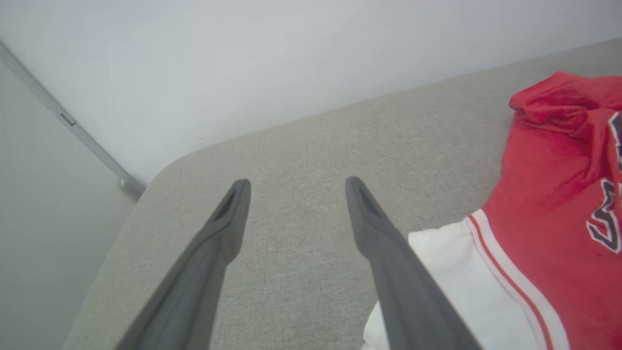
Please identify which of the spot at (292,22) and the spot at (436,161) is nearest the camera. Use a full sentence.
Answer:
When the spot at (292,22) and the spot at (436,161) are compared by distance to the camera, the closer is the spot at (436,161).
Work out how far the spot at (135,91) is from the camera's viewpoint. Use a full sentence.
Answer:
Relative to the camera, the spot at (135,91) sits at a depth of 57.0 cm.
What is the distance between the spot at (195,288) and the spot at (277,132), measured point to point? Use a full sentence.
Answer:
From the spot at (195,288) to the spot at (277,132) it is 41.9 cm.
The spot at (499,126) is less than 40 cm from camera, true?
Answer:
Yes
What depth does the camera see the spot at (277,132) at? Use a full sentence.
Answer:
The distance between the camera and the spot at (277,132) comes out to 46.5 cm.
How far would I have to move to get from the spot at (436,161) to the spot at (135,91) in a straight line? Use a full sentence.
Answer:
The direct distance between the spot at (436,161) and the spot at (135,91) works out to 67.0 cm.
Which has the lower depth value, the spot at (195,288) or the spot at (252,45)? Use a full sentence.
Answer:
Between the spot at (195,288) and the spot at (252,45), the one closer to the camera is the spot at (195,288).
